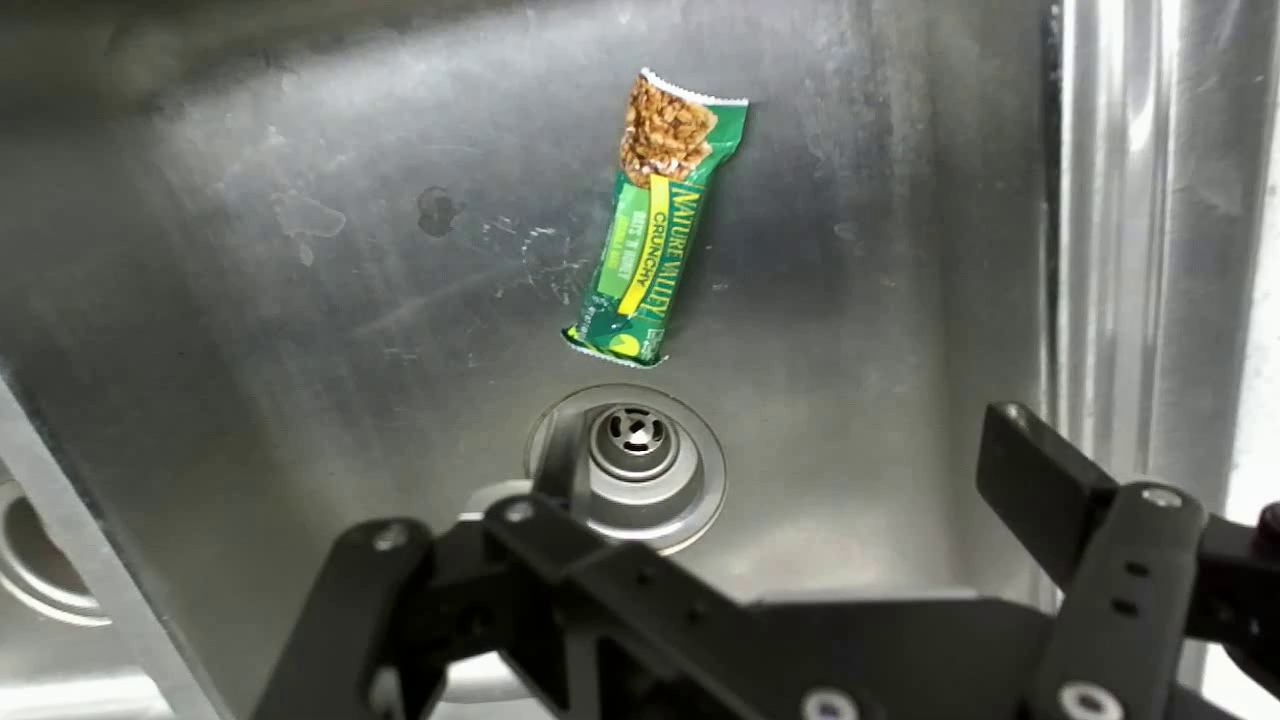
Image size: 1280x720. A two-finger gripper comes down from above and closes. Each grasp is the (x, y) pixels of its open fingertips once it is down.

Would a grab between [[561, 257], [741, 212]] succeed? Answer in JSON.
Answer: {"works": true}

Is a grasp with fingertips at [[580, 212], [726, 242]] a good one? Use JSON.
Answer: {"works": true}

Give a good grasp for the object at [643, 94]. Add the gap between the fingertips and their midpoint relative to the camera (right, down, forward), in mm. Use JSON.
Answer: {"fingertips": [[590, 207], [713, 246]], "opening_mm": 61, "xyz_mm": [3, -58, 342]}

